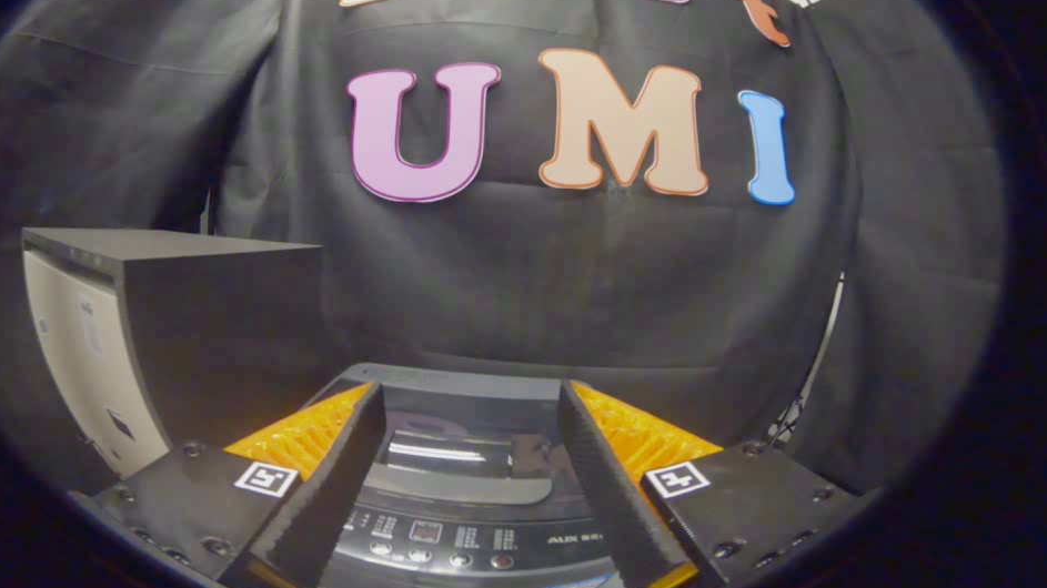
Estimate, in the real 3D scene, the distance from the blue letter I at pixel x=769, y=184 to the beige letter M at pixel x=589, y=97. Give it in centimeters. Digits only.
43.9
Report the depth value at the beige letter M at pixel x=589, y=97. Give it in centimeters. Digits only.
56.3
